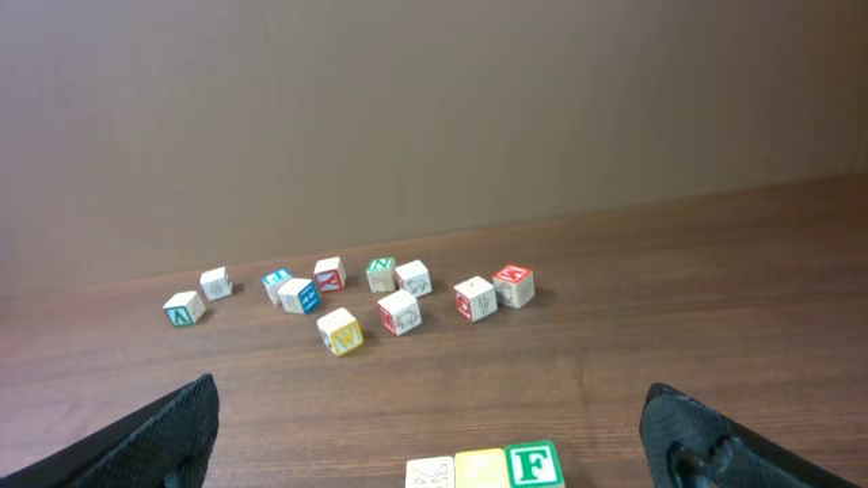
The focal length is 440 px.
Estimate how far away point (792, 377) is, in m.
0.305
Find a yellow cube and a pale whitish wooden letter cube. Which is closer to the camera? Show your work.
Yellow cube: pixel (480, 465), depth ≈ 25.5 cm
Pale whitish wooden letter cube: pixel (475, 292), depth ≈ 42.7 cm
Comparison: 25.5 < 42.7
Closer to the camera: yellow cube
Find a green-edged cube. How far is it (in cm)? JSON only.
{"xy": [532, 458], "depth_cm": 25.3}
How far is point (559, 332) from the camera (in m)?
0.394
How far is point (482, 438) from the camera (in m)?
0.309
